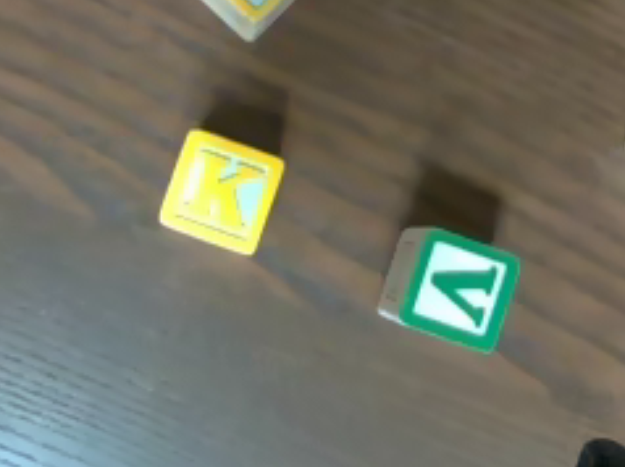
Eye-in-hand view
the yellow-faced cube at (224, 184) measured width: 2.9cm.
